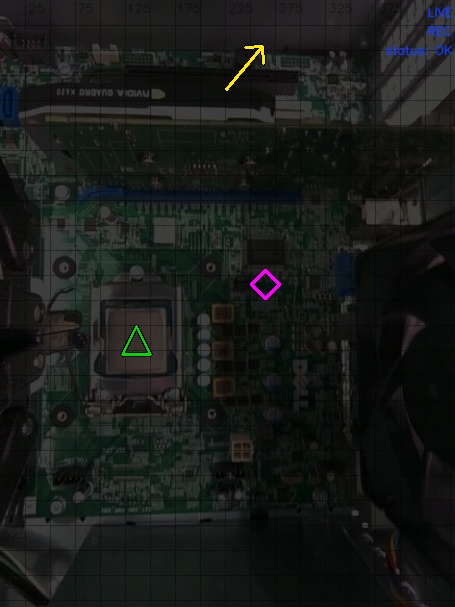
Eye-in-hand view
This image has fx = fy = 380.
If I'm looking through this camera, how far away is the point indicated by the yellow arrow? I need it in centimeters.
20
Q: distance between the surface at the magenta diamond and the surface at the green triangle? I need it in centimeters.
7
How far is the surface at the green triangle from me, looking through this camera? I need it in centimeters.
19
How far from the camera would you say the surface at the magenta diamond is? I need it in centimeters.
20
